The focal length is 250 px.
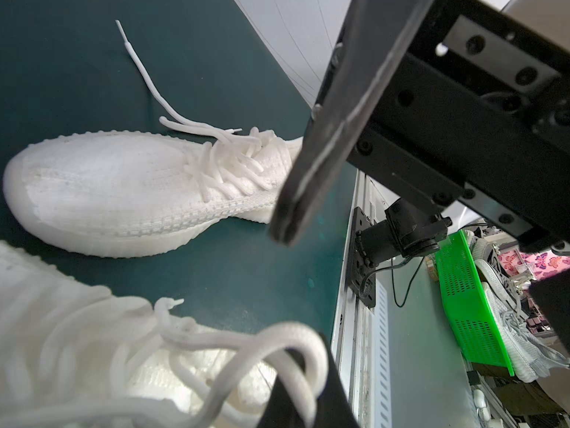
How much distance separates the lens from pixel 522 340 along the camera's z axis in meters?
0.55

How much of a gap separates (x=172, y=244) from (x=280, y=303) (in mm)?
128

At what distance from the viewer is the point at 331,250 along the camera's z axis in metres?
0.39

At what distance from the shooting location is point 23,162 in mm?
144

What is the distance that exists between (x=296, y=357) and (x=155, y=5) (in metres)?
0.42

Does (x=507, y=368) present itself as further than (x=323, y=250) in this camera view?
Yes

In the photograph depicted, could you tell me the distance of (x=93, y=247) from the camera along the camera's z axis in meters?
0.16

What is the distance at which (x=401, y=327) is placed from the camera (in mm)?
452

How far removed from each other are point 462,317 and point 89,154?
2.620ft

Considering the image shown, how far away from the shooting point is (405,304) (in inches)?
20.13

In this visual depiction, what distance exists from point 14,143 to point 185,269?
12.7 cm

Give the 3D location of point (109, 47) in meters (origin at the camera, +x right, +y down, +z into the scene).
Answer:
(-0.166, -0.149, 0.250)

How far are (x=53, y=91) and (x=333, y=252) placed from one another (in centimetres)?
34.7

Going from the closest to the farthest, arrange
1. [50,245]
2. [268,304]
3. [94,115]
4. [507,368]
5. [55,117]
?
[50,245] < [55,117] < [94,115] < [268,304] < [507,368]

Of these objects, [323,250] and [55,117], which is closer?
[55,117]

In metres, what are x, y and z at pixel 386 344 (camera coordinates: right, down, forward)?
(0.163, 0.195, 0.387)

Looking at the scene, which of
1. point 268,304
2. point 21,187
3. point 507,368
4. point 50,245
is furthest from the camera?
point 507,368

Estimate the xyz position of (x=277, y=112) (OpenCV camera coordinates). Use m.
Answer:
(-0.012, -0.177, 0.460)

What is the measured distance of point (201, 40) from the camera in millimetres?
374

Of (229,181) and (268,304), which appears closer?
(229,181)

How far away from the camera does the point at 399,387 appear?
365mm

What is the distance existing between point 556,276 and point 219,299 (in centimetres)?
21.6

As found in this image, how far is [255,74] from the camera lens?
0.46 metres
